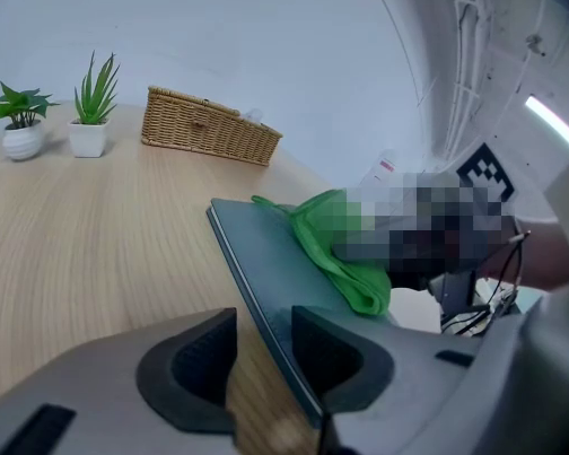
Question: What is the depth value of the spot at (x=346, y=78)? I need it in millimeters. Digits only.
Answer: 875

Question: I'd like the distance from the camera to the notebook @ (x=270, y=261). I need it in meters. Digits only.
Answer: 0.155

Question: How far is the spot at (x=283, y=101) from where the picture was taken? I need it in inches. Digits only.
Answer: 32.9

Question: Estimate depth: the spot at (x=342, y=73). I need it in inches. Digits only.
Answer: 33.4

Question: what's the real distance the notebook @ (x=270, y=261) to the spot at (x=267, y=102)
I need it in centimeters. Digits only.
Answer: 95.6

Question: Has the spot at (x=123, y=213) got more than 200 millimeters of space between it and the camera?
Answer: Nope

